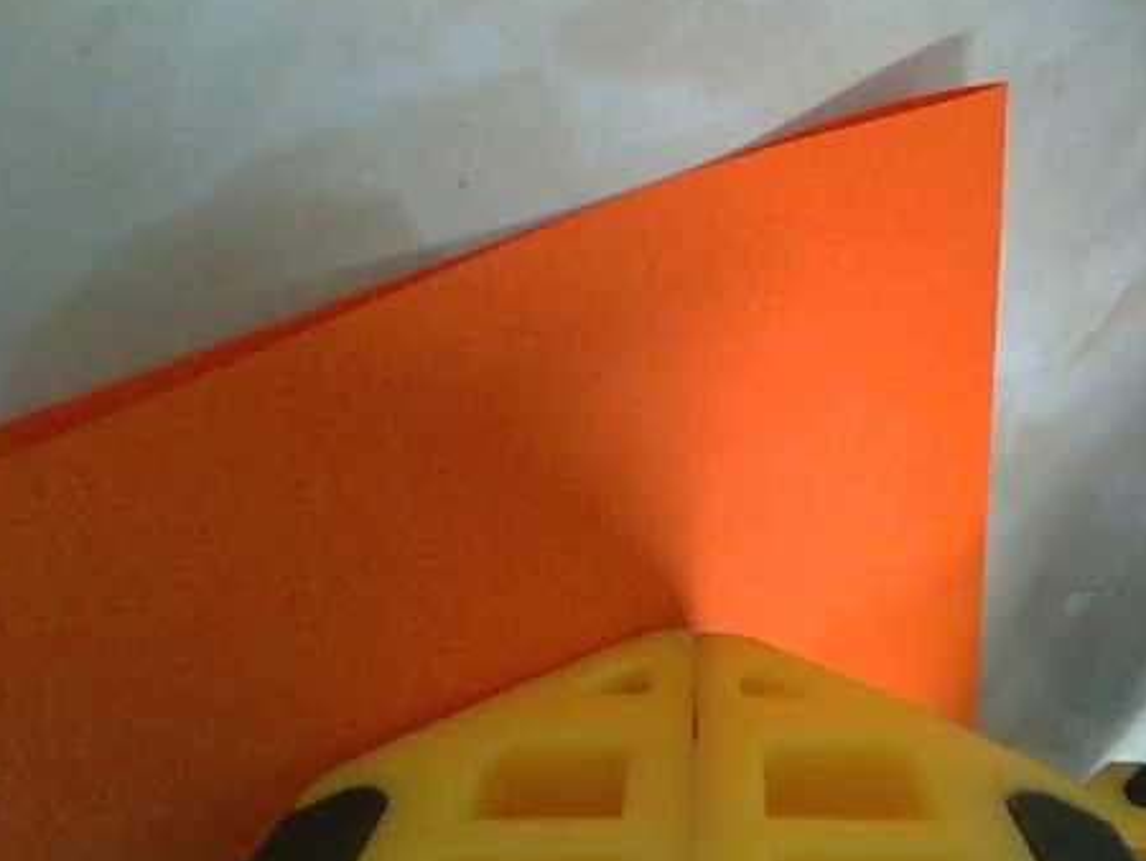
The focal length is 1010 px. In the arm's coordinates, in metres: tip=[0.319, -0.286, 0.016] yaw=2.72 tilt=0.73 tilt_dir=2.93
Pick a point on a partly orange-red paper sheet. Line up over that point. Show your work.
Partly orange-red paper sheet: pixel (693, 401)
Going straight down, the gripper lands at: (689, 681)
Error right in the picture ≈ -0.001 m
Error up in the picture ≈ 0.029 m
Picture right, in the arm's axes = (cos(yaw), sin(yaw)) = (cos(2.72), sin(2.72)) = (-0.912, 0.409)
Picture up, in the arm's axes = (-sin(yaw), cos(yaw)) = (-0.409, -0.912)
Move = error right × picture right + error up × picture up = -0.001 × (-0.912, 0.409) + 0.029 × (-0.409, -0.912) = (-0.011, -0.027) m
Target = tip + move = (0.319, -0.286) + (-0.011, -0.027) = (0.308, -0.313) m
Distance to move = √((-0.011)² + (-0.027)²) = 0.029 m
Lined up before moving (within 0.02 m)? 0.029 ≥ 0.02, so no
